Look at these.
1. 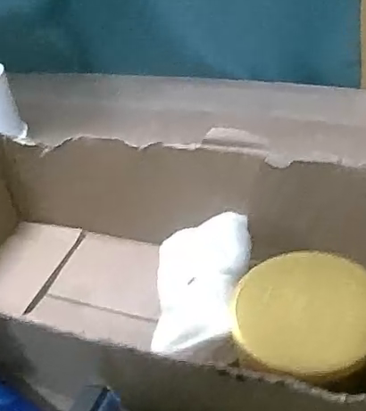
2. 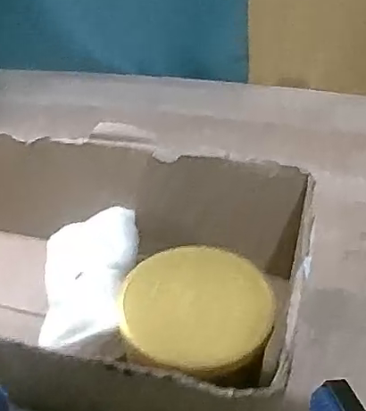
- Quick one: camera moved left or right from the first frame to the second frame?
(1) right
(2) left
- 1
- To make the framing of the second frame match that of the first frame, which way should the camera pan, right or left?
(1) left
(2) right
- 1
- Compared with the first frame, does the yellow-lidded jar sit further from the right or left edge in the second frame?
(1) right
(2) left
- 1
